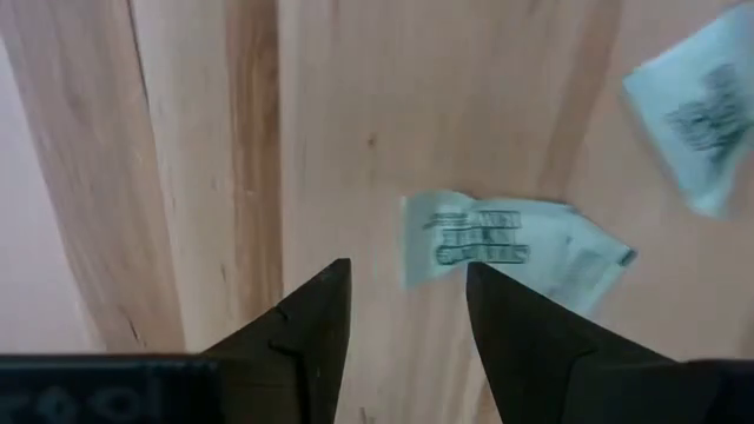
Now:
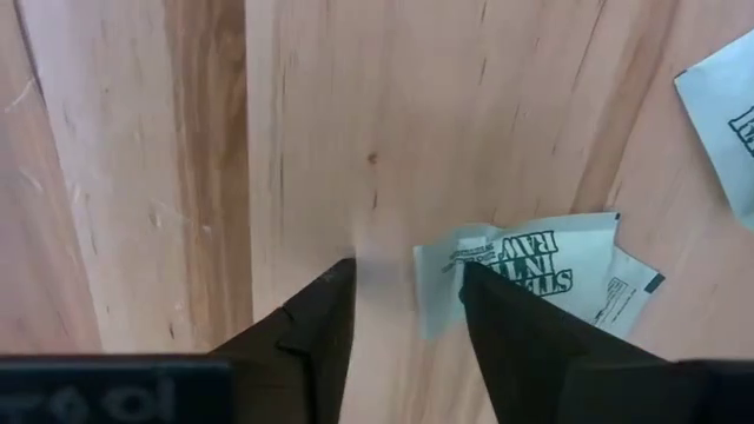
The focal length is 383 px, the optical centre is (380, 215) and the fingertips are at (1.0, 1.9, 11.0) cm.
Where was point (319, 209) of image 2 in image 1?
[331, 180]
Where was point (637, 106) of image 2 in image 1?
[591, 103]
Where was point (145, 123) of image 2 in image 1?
[210, 117]
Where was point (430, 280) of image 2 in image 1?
[413, 233]
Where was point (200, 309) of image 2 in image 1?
[244, 255]
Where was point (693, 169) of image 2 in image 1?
[644, 155]
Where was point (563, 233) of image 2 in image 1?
[526, 215]
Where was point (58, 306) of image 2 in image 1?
[148, 250]
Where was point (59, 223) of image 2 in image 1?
[152, 187]
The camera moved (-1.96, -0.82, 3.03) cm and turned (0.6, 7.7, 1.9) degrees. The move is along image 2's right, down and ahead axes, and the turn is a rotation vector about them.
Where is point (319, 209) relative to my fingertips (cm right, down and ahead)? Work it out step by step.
Match in image 1: (331, 180)
Lens distortion: small
Without the rotation = (331, 180) rotated by (-0.6, -7.7, -1.9) degrees = (276, 186)
Parallax in x = 276 - 319 = -43 px
Pixels from centre = 276 - 380 = -104 px
Depth = (focal length × move right - pixels from centre × move ahead) / parallax = (383 × (-1.96) - (-104) × 3.03) / (-43) = (-750.68 - (-315.12)) / (-43) = -435.56 / (-43) = 10.1 cm
Right of the camera = (x - centre x) × depth / focal length = (319 - 380) × 10.1 / 383 = -1.6 cm
Down from the camera = (y - centre y) × depth / focal length = (209 - 215) × 10.1 / 383 = -0.2 cm
Offset = (right, down, depth) - fingertips = (-1.6, -0.2, 10.1) - (1.0, 1.9, 11.0) = (-2.6, -2.1, -0.9) cm
Would the fingertips close on that exact spot? no
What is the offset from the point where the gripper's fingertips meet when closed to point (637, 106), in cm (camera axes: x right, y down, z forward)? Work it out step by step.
Match in image 1: (591, 103)
Lens distortion: small
Without the rotation = (591, 103) rotated by (-0.6, -7.7, -1.9) degrees = (524, 108)
Parallax in x = 524 - 637 = -113 px
Pixels from centre = 524 - 380 = 144 px
Depth = (focal length × move right - pixels from centre × move ahead) / parallax = (383 × (-1.96) - 144 × 3.03) / (-113) = (-750.68 - 436.32) / (-113) = -1187 / (-113) = 10.5 cm
Right of the camera ≈ 7.2 cm
Down from the camera ≈ -3.0 cm
Offset = (right, down, depth) - fingertips = (7.2, -3.0, 10.5) - (1.0, 1.9, 11.0) = (6.2, -4.9, -0.5) cm
Would the fingertips close on that exact spot? no
